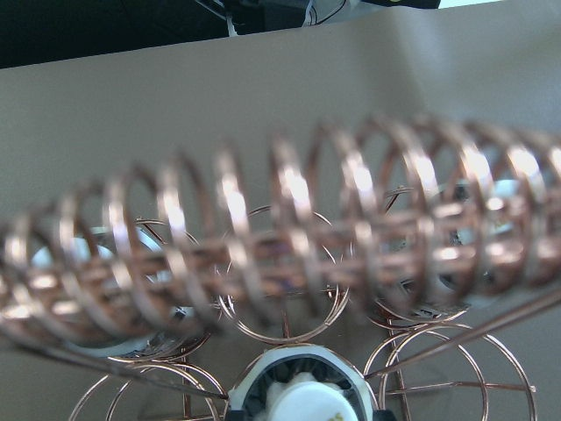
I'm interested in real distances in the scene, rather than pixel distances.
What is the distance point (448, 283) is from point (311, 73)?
333 mm

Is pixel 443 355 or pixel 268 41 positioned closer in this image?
pixel 443 355

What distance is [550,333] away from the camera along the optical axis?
1.135ft

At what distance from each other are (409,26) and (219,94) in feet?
0.754

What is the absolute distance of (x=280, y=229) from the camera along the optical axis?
0.136m

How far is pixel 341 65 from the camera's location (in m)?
0.444

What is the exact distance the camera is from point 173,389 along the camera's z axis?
326 millimetres

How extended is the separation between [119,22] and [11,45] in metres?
0.126

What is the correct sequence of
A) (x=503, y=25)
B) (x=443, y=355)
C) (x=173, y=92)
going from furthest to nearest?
(x=503, y=25) > (x=173, y=92) > (x=443, y=355)

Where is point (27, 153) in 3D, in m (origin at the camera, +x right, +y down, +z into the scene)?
(-0.253, -0.060, 0.407)

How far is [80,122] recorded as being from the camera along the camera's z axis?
0.419 meters

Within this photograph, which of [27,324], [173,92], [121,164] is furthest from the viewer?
[173,92]

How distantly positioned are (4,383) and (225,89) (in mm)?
334

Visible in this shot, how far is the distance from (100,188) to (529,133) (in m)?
0.430

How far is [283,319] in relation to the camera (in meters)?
0.350

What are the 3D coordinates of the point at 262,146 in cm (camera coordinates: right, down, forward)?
(-1.8, -6.7, 40.9)

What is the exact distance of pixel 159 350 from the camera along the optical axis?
0.219 meters

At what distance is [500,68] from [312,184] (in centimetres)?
25.0

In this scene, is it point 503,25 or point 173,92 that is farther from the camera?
point 503,25

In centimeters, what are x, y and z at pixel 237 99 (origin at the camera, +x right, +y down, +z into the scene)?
(-4.6, -11.9, 42.8)

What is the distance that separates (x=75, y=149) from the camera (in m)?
0.408

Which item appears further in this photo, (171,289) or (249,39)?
(249,39)

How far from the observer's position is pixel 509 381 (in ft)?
1.094
